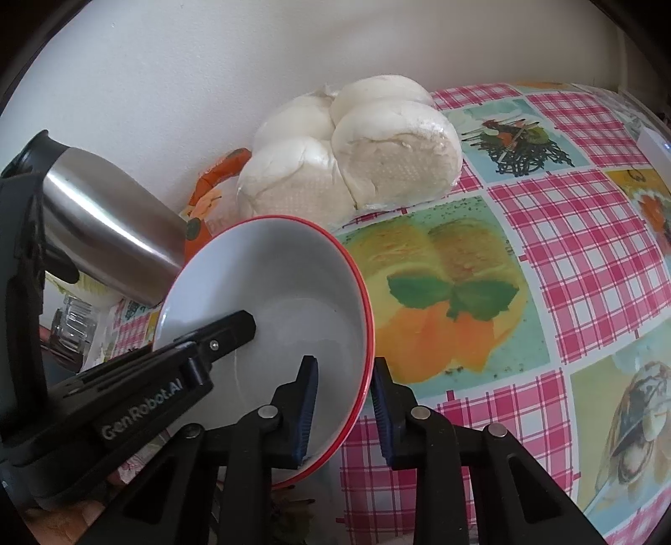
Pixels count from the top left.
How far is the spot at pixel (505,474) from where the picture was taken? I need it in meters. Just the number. 0.044
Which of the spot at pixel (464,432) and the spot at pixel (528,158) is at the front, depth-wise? spot at pixel (464,432)
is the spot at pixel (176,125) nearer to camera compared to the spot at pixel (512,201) No
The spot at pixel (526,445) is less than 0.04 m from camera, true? No
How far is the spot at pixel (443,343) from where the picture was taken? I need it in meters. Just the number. 0.121
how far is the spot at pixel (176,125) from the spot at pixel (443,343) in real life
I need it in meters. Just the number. 0.401
